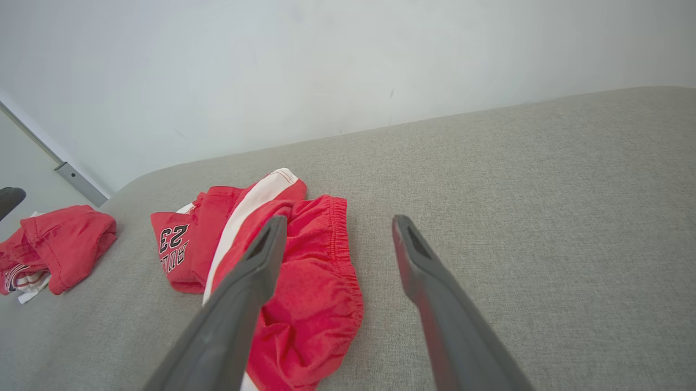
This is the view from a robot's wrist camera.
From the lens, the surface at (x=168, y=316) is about 253 mm away.
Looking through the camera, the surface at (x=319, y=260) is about 188 mm away.
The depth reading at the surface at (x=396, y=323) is 194 mm.
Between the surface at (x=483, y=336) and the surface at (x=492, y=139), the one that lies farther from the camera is the surface at (x=492, y=139).
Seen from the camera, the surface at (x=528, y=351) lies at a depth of 163 mm.
